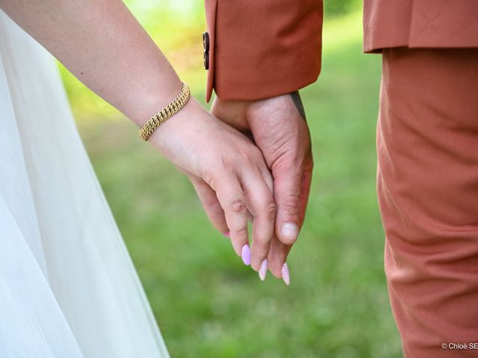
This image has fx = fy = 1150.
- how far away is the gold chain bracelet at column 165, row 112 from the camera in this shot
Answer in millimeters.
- 974 millimeters
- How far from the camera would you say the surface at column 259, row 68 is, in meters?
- 1.01 meters
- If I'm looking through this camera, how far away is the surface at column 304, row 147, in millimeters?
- 1048 millimeters
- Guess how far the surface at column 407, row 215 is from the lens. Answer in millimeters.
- 902 millimeters
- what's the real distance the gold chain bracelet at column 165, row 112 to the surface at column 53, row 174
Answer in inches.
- 5 inches
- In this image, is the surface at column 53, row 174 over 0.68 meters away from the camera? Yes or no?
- yes
